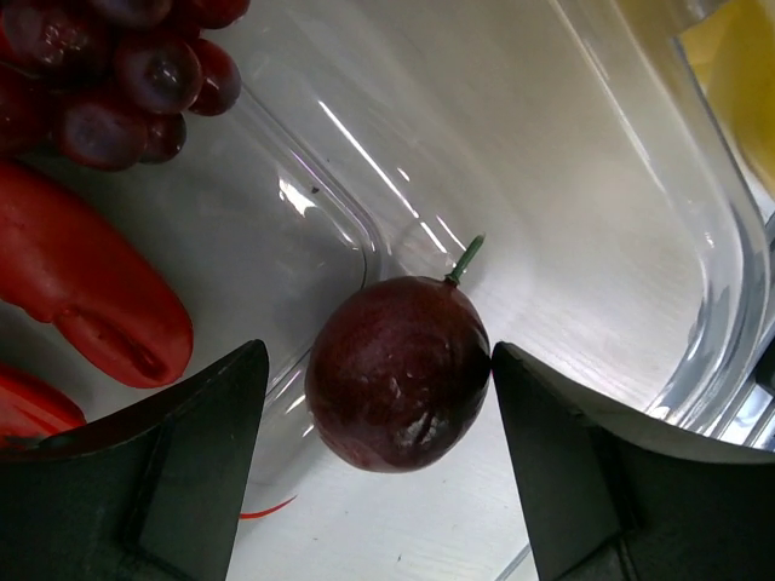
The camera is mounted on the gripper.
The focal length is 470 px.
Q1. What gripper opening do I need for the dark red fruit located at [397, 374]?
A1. 5.5 centimetres

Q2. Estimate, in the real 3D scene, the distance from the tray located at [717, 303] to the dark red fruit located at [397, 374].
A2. 20.9 centimetres

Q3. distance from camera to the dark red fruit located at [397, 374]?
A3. 13.1 centimetres

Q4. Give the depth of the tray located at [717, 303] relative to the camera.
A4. 24.8 centimetres

